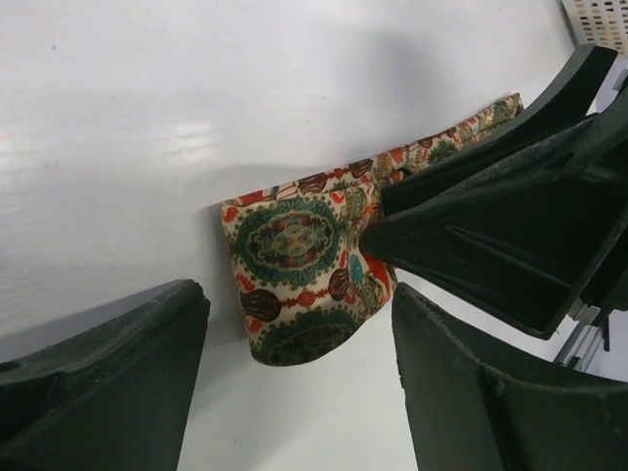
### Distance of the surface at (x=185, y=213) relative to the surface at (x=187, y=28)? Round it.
~0.07m.

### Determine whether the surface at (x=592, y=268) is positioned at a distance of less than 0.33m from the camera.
Yes.

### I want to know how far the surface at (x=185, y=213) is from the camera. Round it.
~0.15m.

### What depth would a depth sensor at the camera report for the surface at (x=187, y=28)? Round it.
~0.15m.

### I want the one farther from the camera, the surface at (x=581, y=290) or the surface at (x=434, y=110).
The surface at (x=434, y=110).

